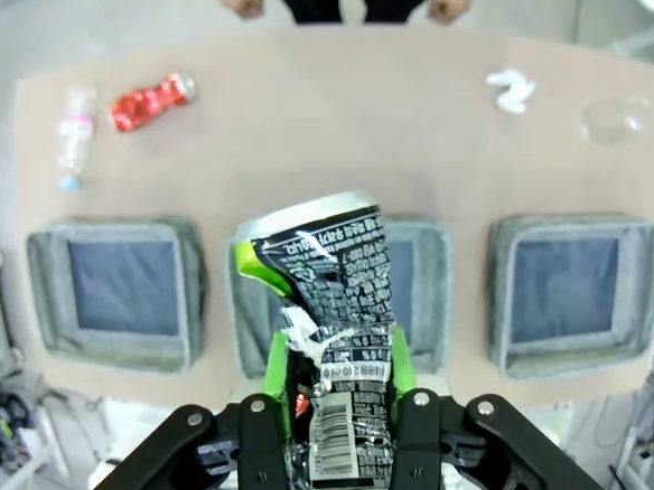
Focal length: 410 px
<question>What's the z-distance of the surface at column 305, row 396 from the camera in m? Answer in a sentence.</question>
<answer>That's 0.120 m.</answer>
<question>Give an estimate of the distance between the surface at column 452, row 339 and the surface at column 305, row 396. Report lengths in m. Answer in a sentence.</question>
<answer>It comes to 0.528 m.</answer>
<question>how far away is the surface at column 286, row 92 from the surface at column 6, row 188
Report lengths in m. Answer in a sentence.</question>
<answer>I'd say 1.749 m.</answer>
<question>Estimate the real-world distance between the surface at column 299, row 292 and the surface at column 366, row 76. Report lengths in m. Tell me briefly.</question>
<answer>About 0.498 m, straight-line.</answer>
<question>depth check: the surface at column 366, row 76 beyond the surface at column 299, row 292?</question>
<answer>yes</answer>
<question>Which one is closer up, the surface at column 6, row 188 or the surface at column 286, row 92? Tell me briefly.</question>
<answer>The surface at column 286, row 92, I think.</answer>
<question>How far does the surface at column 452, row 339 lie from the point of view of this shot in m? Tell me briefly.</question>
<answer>Roughly 0.598 m from the viewpoint.</answer>
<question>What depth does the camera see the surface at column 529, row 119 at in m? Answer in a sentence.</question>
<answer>The surface at column 529, row 119 sits about 0.539 m away.</answer>
